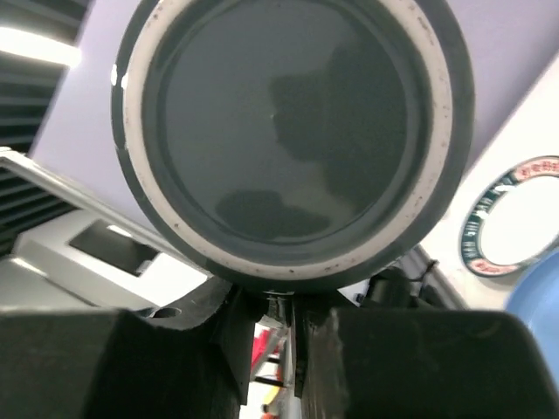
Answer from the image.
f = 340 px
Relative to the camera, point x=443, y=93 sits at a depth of 71 mm.
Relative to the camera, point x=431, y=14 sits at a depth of 69 mm.
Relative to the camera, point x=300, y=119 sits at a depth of 76 mm.
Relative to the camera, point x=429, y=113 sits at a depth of 73 mm.
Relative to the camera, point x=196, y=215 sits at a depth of 84 mm.
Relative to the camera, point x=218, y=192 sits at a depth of 83 mm.
